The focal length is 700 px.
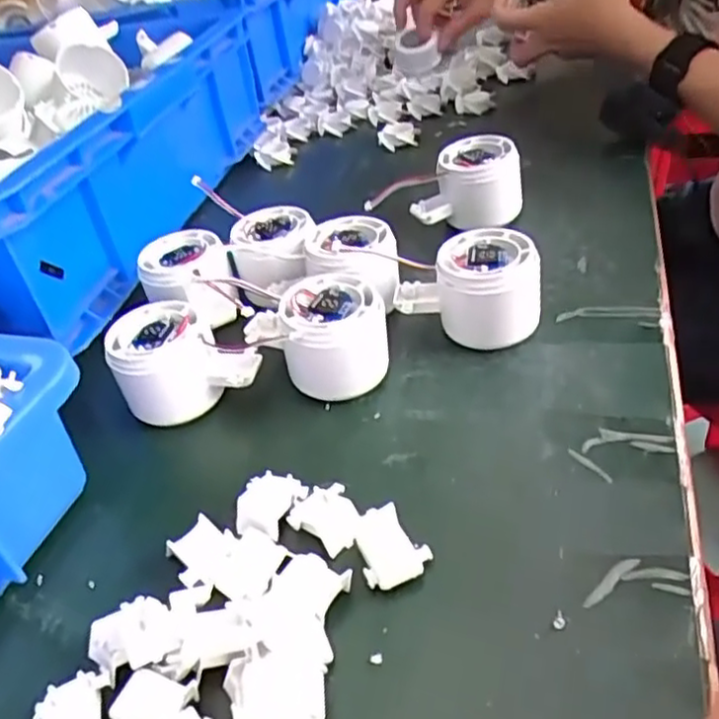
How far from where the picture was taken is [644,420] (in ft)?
1.13

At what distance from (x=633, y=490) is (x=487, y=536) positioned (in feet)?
0.23

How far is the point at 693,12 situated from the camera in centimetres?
141.6

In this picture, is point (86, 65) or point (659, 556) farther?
point (86, 65)

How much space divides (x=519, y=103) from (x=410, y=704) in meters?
0.62

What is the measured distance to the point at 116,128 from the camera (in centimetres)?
48.8

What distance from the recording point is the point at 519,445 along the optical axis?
349mm

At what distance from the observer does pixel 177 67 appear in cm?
55.0

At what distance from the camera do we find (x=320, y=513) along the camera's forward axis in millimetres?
326

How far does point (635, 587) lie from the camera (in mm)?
279

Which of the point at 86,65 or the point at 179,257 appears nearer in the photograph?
the point at 179,257

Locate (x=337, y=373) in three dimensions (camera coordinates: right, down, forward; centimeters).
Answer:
(-1.2, 0.8, 37.9)

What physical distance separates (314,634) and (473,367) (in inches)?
7.18

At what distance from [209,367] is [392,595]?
16.9 centimetres

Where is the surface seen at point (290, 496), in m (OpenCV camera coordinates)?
(-0.033, 0.066, 0.337)

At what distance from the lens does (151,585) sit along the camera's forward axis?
314mm

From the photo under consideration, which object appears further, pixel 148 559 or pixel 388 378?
pixel 388 378

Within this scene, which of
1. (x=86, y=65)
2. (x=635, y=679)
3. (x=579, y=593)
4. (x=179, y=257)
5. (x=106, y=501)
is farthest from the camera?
(x=86, y=65)

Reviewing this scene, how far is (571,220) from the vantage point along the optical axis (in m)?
0.54

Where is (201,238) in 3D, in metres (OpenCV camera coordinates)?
(-0.106, -0.081, 0.471)

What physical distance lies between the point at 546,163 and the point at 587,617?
41.7 centimetres

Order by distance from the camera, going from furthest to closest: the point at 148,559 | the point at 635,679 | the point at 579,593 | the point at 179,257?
the point at 179,257
the point at 148,559
the point at 579,593
the point at 635,679

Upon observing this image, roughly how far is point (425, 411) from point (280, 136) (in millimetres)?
420
